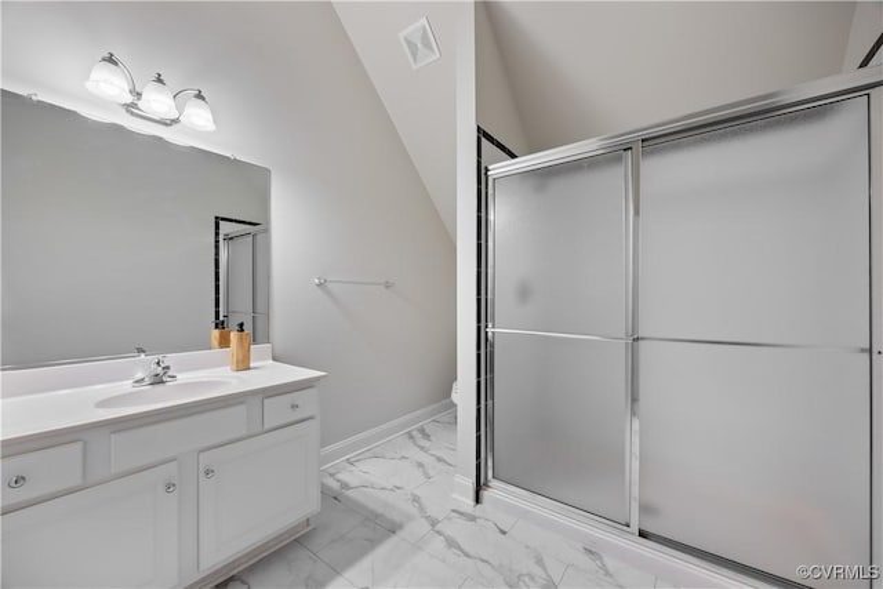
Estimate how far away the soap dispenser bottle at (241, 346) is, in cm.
171.2
